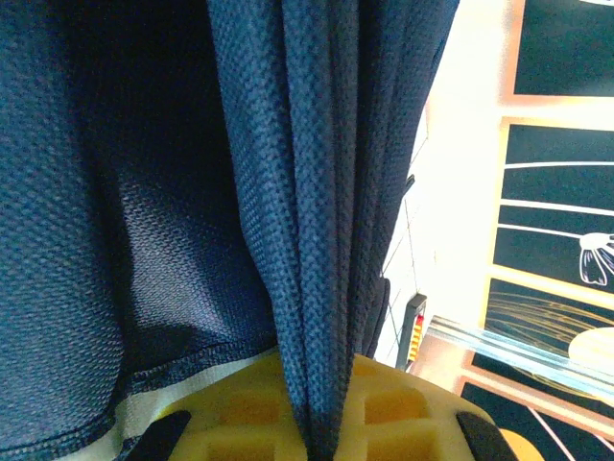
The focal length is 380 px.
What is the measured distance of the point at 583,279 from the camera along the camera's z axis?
63.2 centimetres

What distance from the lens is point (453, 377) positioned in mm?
872

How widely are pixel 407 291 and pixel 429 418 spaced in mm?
645

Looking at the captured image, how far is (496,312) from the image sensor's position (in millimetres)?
822

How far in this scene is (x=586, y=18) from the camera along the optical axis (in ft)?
1.268

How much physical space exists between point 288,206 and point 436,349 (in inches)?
38.30

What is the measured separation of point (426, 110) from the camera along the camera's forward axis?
55.4cm

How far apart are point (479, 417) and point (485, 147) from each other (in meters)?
0.560

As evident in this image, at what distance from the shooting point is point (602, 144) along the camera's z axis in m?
0.464

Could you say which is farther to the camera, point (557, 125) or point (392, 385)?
point (557, 125)

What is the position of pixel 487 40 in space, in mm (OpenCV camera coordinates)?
(216, -227, 445)

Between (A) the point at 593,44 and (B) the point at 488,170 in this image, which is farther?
(B) the point at 488,170

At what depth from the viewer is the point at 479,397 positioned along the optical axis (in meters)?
0.834

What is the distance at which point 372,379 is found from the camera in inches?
2.95

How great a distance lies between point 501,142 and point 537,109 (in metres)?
0.067

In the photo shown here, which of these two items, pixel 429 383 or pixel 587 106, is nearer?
pixel 429 383

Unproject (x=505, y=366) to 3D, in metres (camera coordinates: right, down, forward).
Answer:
(0.458, 0.306, 0.862)

